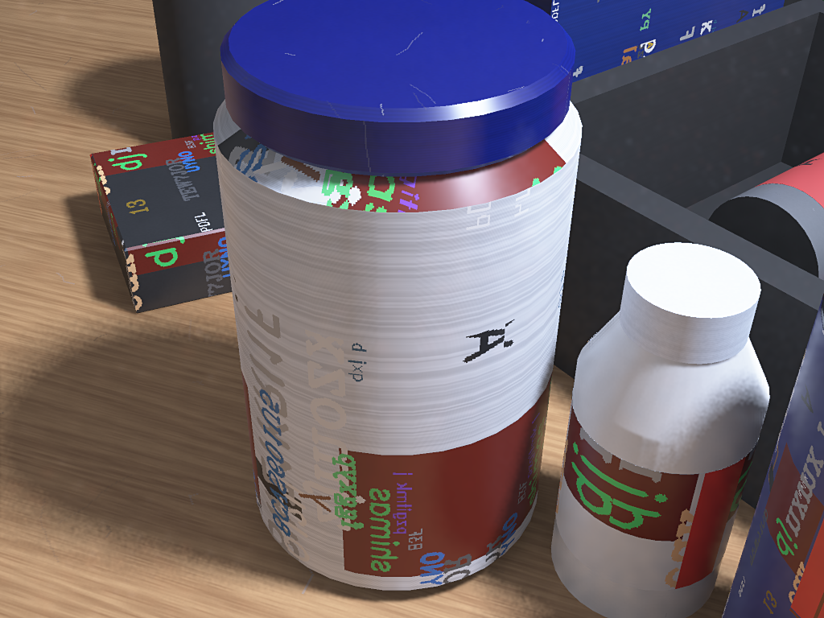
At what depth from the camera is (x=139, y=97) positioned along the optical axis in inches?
20.84

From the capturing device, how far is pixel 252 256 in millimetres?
225

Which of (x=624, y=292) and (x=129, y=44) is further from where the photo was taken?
(x=129, y=44)

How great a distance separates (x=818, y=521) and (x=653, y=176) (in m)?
0.240

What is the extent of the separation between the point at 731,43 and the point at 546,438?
0.184 meters

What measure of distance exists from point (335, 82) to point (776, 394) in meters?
0.157

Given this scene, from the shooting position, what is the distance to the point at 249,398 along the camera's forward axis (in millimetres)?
263

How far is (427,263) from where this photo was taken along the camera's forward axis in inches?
8.24

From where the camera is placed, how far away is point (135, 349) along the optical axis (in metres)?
0.363

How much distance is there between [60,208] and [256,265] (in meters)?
0.247

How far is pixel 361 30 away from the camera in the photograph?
0.739ft

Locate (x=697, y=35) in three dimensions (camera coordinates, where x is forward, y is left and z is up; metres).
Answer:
(0.463, -0.131, 0.126)

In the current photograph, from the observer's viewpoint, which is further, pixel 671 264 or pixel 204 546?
pixel 204 546

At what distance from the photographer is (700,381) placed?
22.9 cm

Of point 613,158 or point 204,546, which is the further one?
point 613,158

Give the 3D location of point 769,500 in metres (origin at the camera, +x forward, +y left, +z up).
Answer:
(0.211, -0.075, -0.040)

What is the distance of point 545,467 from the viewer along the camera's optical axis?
1.043 feet
